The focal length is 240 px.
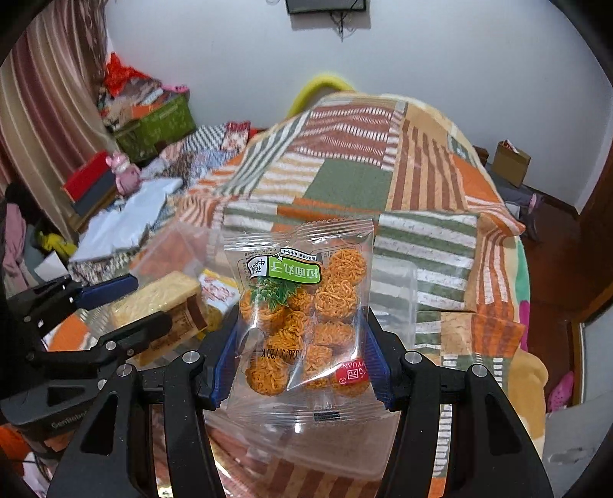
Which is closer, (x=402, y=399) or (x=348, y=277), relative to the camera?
(x=402, y=399)

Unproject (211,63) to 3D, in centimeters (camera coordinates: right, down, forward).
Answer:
(-56.6, -121.9, 106.4)

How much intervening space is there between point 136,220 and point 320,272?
0.729m

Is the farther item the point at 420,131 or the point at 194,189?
the point at 194,189

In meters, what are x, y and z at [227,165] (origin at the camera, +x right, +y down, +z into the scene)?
(-0.155, -0.188, 0.461)

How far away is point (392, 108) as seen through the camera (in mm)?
392

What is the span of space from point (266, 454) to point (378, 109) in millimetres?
541

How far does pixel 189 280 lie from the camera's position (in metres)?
0.164

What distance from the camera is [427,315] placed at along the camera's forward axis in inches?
8.21

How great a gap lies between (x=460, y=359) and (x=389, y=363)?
161 mm

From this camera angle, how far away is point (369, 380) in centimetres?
8.7

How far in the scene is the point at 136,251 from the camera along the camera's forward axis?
0.559 metres

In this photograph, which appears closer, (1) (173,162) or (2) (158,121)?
(1) (173,162)

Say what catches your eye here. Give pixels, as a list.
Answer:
- screen (326, 5)

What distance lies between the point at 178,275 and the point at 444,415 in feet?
0.826

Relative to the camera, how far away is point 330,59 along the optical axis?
0.945 metres

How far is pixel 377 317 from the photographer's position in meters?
0.223

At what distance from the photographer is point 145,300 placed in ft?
0.467
